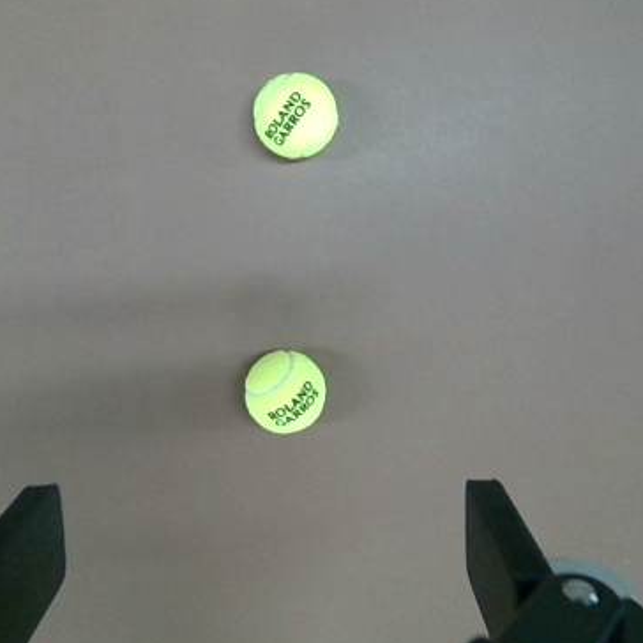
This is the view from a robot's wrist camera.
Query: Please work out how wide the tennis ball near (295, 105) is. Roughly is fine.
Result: 3 in, roughly.
